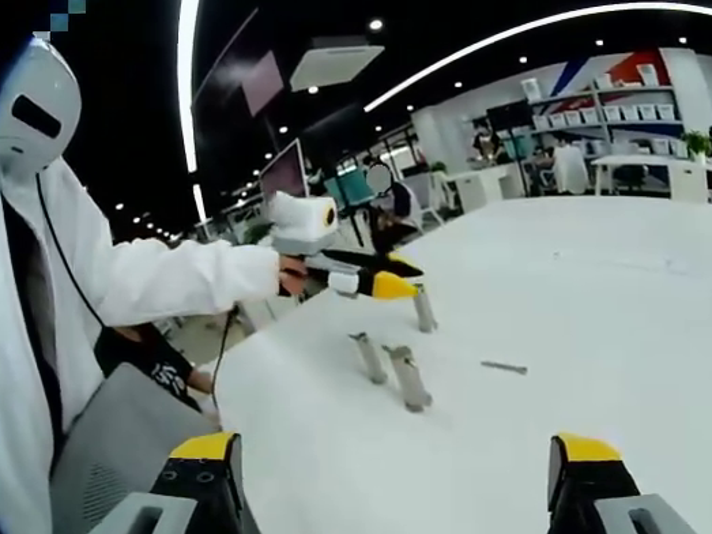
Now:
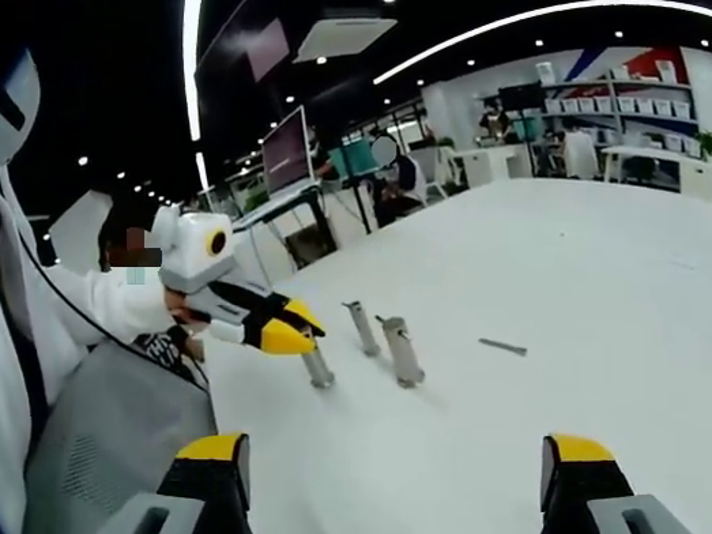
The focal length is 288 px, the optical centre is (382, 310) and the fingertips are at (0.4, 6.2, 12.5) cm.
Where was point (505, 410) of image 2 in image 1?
[509, 426]
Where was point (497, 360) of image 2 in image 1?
[499, 380]
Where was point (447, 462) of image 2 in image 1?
[455, 478]
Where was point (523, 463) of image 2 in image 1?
[528, 476]
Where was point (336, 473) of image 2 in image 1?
[348, 492]
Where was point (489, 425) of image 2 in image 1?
[494, 441]
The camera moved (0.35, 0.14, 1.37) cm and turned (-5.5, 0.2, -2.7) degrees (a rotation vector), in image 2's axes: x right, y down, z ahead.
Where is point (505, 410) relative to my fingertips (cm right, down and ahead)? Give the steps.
In image 1: (509, 426)
Lens distortion: too large to triangulate
Depth by eye: about 20.2 cm
Right of the camera: about 9.6 cm
Down from the camera: about 7.9 cm
From the fingertips = (right, down, depth) - fingertips = (9.6, 7.9, 20.2) - (0.4, 6.2, 12.5) = (9.2, 1.7, 7.7) cm
Between the fingers? no
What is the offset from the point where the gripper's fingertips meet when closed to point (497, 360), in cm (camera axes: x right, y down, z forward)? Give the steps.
In image 1: (499, 380)
Lens distortion: small
With the camera's turn undone = (499, 380) rotated by (5.5, -0.2, 2.7) degrees = (493, 356)
Parallax in x = 493 - 497 = -4 px, too small to triangulate
Depth by eye: about 25.1 cm
Right of the camera: about 10.7 cm
Down from the camera: about 4.7 cm
From the fingertips = (right, down, depth) - fingertips = (10.7, 4.7, 25.1) - (0.4, 6.2, 12.5) = (10.3, -1.5, 12.6) cm
Between the fingers? no
